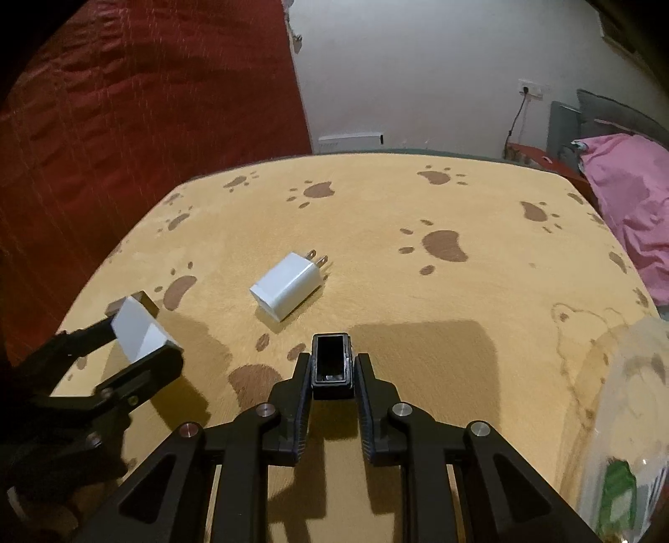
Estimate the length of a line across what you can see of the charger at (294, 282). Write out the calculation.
Actual size ~ 3.1 cm
Opposite edges: (278, 264), (307, 296)
Size in the image = sqrt((307 - 278)**2 + (296 - 264)**2) = 43 px
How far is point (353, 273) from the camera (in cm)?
19.2
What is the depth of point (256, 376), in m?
0.148
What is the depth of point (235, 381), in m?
0.147
